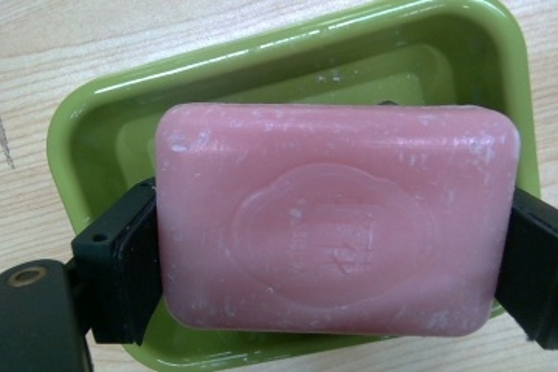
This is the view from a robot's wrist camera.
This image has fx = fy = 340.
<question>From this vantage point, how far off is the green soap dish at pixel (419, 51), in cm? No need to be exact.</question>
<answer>about 10 cm</answer>
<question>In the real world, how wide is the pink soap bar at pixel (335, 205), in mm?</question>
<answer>about 47 mm</answer>
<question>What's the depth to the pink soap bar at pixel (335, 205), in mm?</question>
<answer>about 65 mm</answer>
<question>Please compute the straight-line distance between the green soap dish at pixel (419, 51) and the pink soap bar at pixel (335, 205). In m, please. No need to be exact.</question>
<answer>about 0.07 m</answer>
